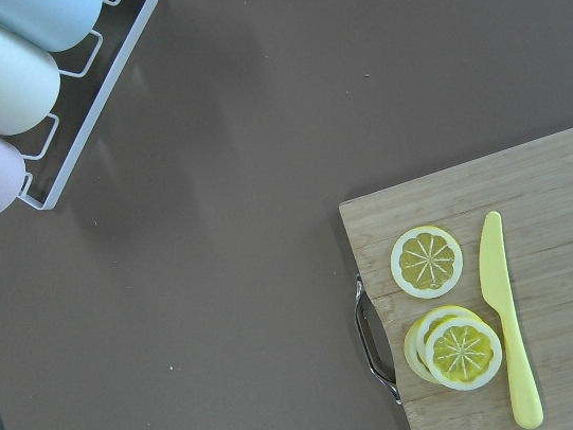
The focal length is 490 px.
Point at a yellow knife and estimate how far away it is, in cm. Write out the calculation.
Position in the image: (496, 285)
Edge pixels: (484, 221), (528, 428)
Size in pixels = sqrt((528 - 484)**2 + (428 - 221)**2) = 212 px
Real size ~ 16.7 cm
Depth = focal length * real size / size in pixels = 490 * 16.7 / 212 = 38.6 cm
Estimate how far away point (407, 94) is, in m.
0.42
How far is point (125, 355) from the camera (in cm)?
46.0
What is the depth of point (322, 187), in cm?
43.2
